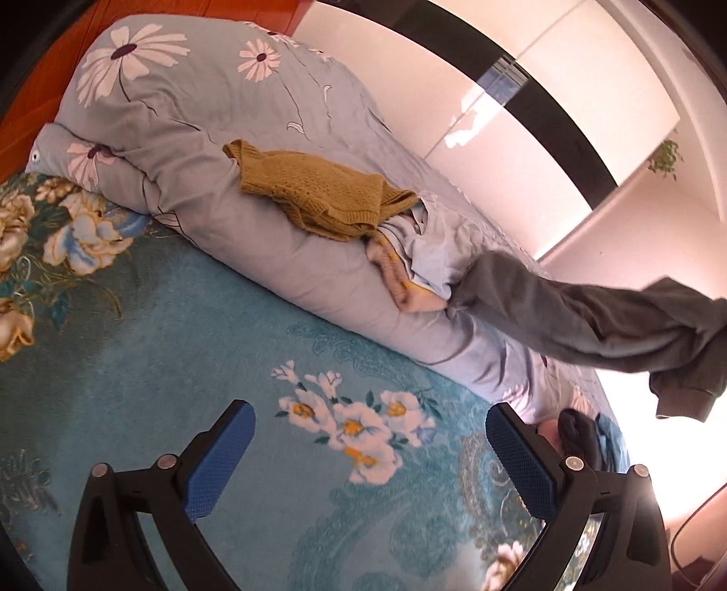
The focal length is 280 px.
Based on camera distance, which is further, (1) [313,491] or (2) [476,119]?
(2) [476,119]

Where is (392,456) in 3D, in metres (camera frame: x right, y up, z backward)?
(0.035, -0.184, -0.338)

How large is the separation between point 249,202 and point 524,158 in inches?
57.81

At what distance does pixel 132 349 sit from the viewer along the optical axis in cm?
21.8

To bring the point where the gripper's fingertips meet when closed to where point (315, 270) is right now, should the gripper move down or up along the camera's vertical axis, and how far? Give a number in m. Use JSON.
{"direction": "up", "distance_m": 0.097}

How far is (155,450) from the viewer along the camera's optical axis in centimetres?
18.5

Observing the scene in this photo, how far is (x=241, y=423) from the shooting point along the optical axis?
0.292 feet

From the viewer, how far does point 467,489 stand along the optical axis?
36.8 cm

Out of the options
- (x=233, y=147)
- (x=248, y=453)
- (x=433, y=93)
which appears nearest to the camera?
(x=248, y=453)

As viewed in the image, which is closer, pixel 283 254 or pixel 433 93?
pixel 283 254

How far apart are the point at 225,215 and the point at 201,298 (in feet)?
0.359

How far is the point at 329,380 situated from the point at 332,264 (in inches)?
6.21

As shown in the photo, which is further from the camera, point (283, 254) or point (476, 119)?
point (476, 119)

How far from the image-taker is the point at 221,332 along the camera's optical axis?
0.295 metres

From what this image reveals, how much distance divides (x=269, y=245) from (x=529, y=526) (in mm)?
680

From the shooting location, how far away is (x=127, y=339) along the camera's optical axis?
0.718ft

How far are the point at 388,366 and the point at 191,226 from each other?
33.4cm

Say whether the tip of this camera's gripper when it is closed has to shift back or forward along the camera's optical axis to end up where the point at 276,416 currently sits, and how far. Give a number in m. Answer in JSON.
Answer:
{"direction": "forward", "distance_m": 0.151}

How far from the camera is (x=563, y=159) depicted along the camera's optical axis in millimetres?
1070

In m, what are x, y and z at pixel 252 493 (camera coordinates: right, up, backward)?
(-0.111, -0.173, -0.220)

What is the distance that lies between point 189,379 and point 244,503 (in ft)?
0.449

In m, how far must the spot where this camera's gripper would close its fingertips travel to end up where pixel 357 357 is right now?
0.260

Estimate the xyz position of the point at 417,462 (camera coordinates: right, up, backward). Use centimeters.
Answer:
(7.2, -20.4, -35.2)

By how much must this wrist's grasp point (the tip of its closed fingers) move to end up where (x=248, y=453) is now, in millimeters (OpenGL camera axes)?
(-118, -102, -109)

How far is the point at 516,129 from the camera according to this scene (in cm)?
104.5

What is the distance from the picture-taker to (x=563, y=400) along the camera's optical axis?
0.568 m

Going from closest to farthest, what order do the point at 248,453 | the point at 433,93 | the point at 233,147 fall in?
the point at 248,453 < the point at 233,147 < the point at 433,93
